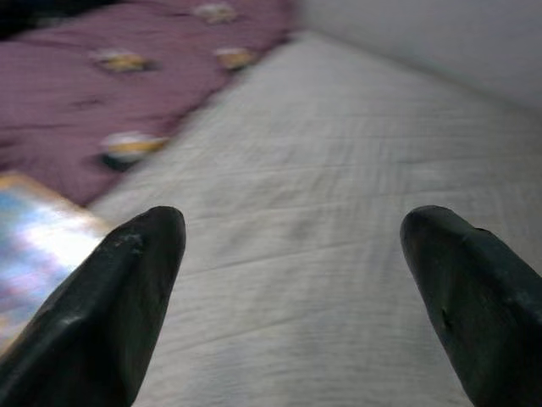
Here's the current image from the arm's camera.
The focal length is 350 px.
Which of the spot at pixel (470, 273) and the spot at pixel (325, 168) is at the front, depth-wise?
the spot at pixel (470, 273)
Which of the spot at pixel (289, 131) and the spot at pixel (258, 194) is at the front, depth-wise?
the spot at pixel (258, 194)
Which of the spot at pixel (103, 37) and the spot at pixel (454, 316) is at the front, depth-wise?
the spot at pixel (454, 316)
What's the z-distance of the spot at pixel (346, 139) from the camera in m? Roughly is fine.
about 0.78 metres
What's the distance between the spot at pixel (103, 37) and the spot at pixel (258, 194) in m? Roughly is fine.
about 0.64 metres
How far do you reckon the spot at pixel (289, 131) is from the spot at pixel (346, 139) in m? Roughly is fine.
about 0.13 metres
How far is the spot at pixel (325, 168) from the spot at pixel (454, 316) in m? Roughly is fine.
about 0.62 metres
